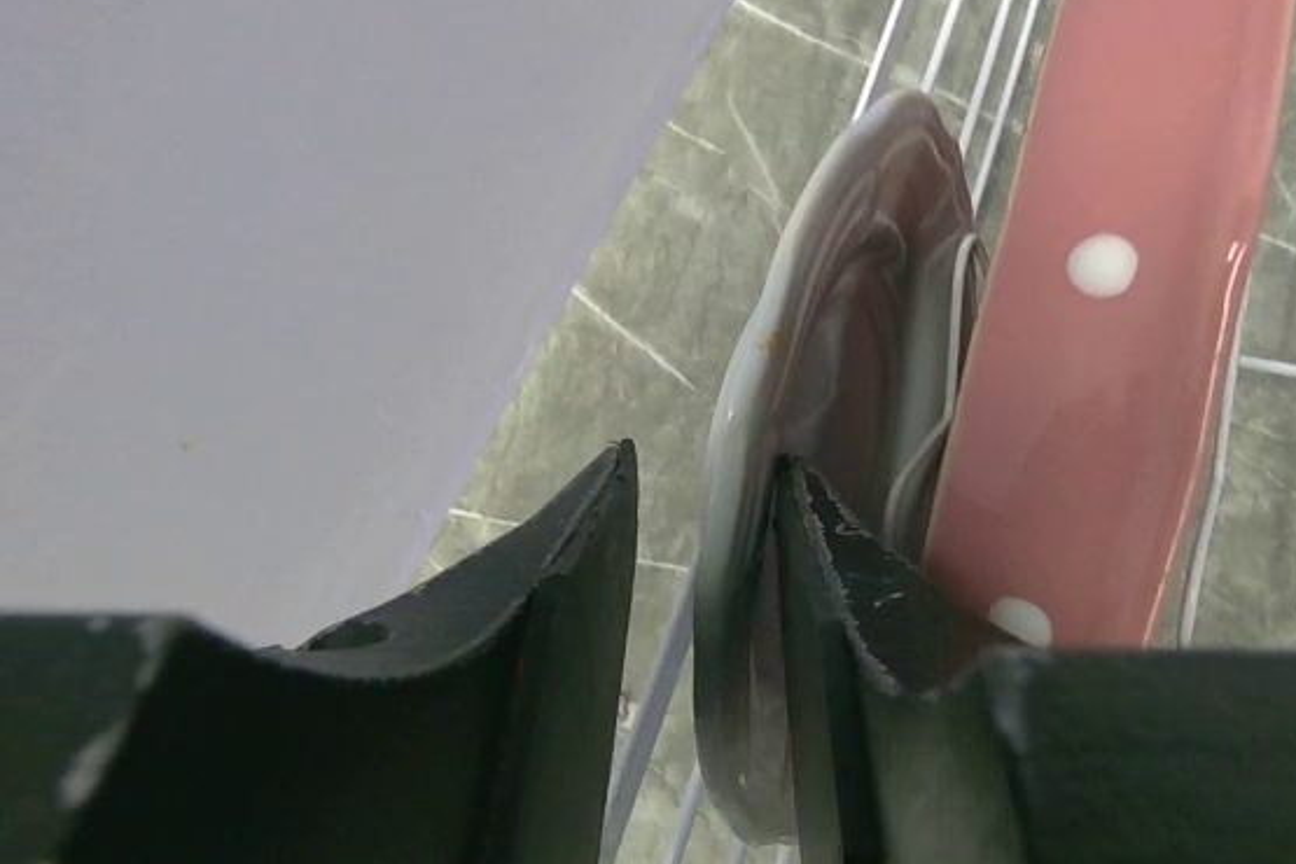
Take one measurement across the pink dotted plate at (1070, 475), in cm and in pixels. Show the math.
Real size ≈ 2.5 cm
Edge pixels: (1011, 196), (1252, 252)
Size in the image = √((1252 − 1011)² + (252 − 196)²) = 247 px
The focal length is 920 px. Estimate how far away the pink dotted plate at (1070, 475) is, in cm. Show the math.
Distance from the camera = focal length × real size / size in the image = 920 × 2.5 / 247 = 9.3 cm
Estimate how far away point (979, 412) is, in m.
0.101
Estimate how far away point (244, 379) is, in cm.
23.8
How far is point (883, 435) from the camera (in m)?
0.198
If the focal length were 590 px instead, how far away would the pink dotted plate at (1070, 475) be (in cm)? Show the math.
Distance from the camera = focal length × real size / size in the image = 590 × 2.5 / 247 = 6.0 cm
